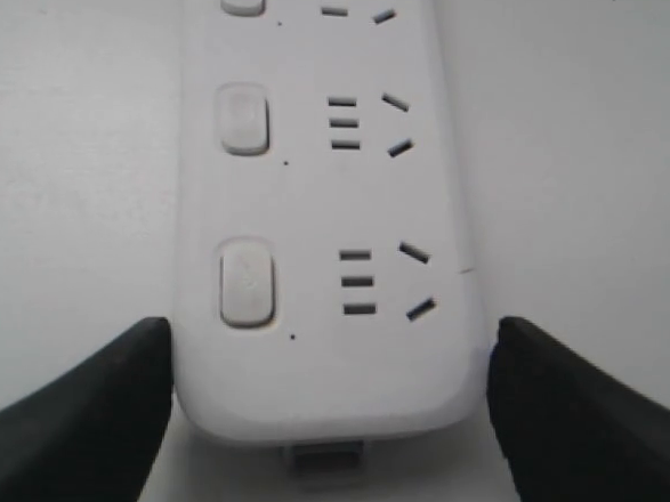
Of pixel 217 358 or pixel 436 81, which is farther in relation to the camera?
pixel 436 81

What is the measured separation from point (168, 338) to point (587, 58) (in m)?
0.170

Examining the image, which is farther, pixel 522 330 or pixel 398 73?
pixel 398 73

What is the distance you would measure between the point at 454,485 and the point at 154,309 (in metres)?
0.089

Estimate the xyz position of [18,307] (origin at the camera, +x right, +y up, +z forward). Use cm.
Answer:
(-8.0, -1.4, 14.4)

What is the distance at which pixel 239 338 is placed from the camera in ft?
0.387

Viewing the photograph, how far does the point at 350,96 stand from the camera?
142mm

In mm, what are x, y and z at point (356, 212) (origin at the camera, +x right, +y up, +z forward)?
(5, 9, 130)

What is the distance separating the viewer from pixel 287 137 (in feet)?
0.449

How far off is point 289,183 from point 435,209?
0.035m

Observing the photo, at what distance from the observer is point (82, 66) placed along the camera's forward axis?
169mm

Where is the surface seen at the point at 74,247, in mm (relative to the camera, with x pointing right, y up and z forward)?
(-70, 1, 151)

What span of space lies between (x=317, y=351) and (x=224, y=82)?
0.072m

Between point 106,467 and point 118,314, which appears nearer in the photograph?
point 106,467

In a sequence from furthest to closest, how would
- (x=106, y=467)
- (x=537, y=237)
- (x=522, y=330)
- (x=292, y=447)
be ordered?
(x=537, y=237)
(x=292, y=447)
(x=522, y=330)
(x=106, y=467)

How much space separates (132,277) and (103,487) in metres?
0.072

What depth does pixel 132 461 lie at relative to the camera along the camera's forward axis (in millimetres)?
99

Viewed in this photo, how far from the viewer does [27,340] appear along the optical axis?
14.2cm

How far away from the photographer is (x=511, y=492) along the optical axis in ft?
0.479

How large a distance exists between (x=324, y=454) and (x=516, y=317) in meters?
0.056

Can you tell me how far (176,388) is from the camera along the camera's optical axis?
11.7 cm

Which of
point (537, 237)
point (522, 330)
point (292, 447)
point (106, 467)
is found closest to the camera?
point (106, 467)

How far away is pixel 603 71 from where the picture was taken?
0.644 ft
